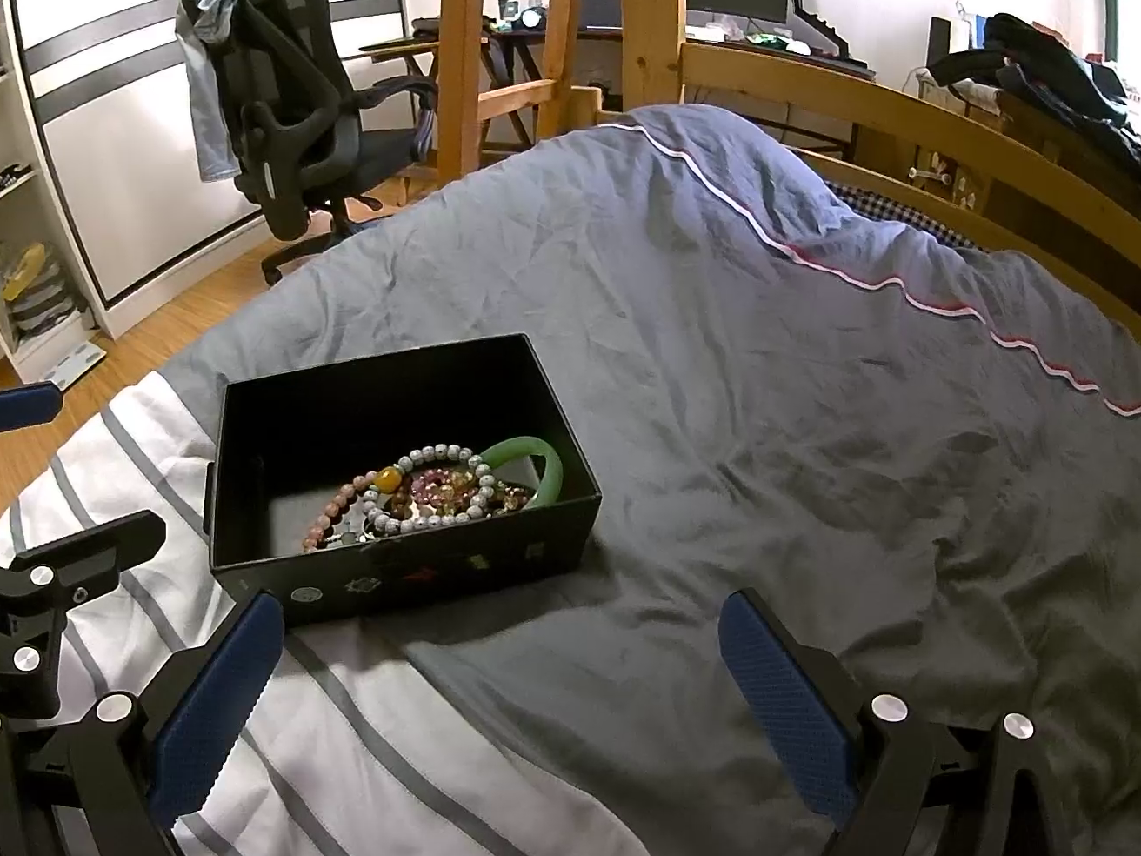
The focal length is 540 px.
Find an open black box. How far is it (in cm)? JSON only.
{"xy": [296, 425], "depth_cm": 29.9}
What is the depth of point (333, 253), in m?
0.414
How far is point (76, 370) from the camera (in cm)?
145.0
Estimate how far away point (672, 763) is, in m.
0.192
